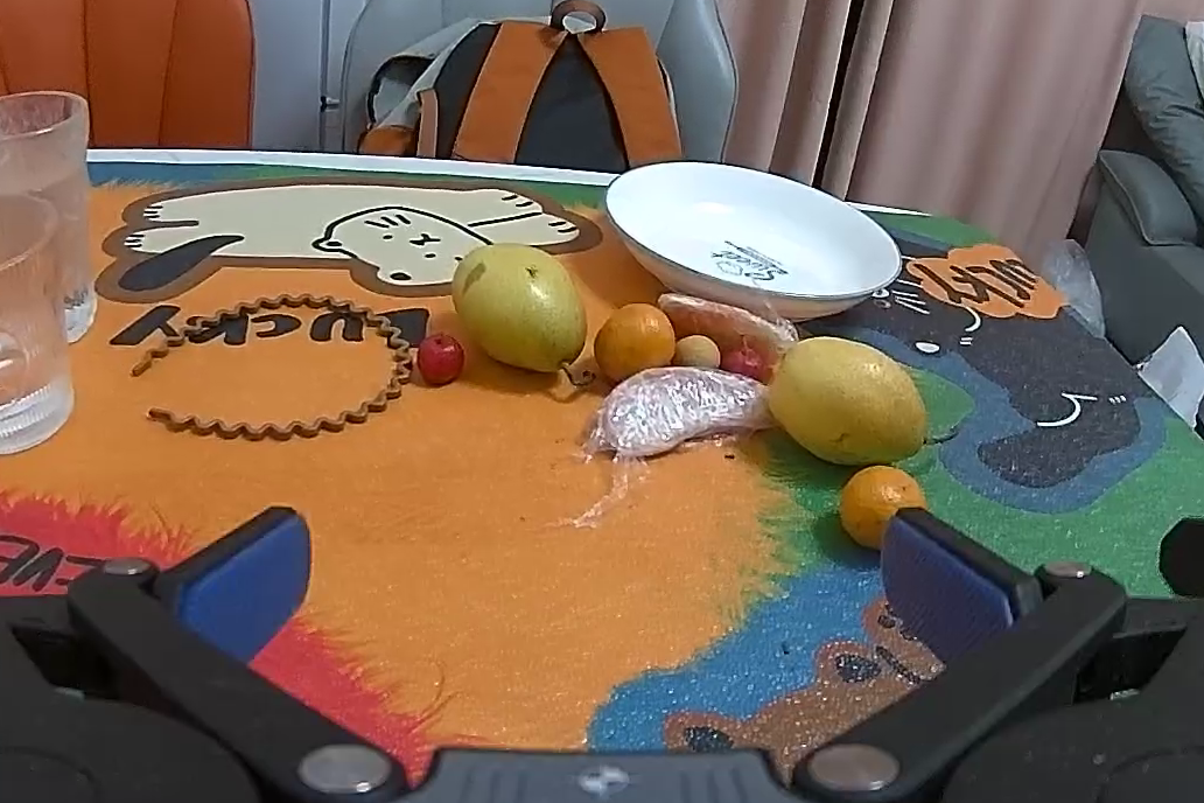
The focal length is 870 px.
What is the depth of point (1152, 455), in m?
0.461
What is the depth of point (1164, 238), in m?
1.813
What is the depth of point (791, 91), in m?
1.792
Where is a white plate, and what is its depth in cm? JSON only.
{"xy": [748, 238], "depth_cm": 62.3}
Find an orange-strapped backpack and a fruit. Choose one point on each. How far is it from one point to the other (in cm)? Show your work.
Orange-strapped backpack: at (566, 90), depth ≈ 93.4 cm
Fruit: at (845, 402), depth ≈ 39.2 cm
Offset in the image plane ≈ 32.0 cm
Depth offset = 93.4 - 39.2 = 54.2 cm
Distance = √(offset in the image plane² + depth offset²) = √(32.0² + 54.2²) = 62.9 cm
